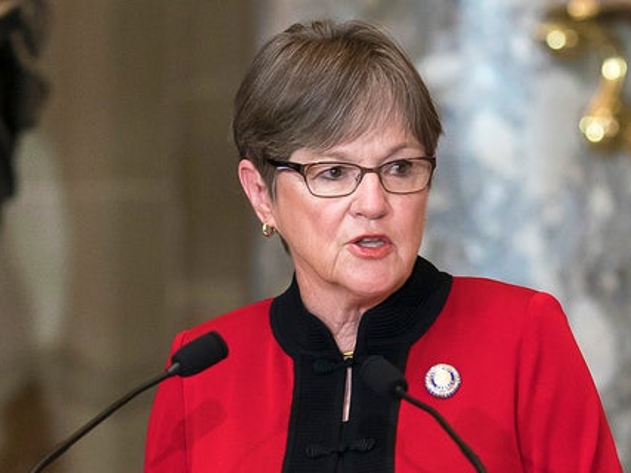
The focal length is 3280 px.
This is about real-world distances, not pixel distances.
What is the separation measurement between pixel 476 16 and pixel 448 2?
105mm

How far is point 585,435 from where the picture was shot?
5.16 m

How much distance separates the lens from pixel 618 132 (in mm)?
9037

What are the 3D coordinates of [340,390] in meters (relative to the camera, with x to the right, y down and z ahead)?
(0.04, 0.26, 5.50)

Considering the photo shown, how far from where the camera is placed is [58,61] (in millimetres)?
9049

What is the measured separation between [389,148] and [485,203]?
3969 mm

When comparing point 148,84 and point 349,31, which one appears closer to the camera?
point 349,31

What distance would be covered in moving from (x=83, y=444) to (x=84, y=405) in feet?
0.58

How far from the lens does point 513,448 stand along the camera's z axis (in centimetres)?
522

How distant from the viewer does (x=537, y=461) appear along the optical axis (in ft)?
17.0

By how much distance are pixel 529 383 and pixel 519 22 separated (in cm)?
393

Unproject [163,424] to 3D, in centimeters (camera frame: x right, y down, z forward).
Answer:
(-27, 33, 578)

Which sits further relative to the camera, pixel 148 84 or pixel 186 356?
pixel 148 84

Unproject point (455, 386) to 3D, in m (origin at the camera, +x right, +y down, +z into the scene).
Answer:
(0.23, 0.24, 5.33)

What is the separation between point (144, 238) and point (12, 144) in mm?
809

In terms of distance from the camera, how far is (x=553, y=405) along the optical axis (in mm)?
5203

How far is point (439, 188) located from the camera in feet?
30.2

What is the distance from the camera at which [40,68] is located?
29.3 ft

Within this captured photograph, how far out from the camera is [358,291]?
208 inches

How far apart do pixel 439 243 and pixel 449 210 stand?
0.10 metres

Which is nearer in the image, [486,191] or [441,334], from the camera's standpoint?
[441,334]
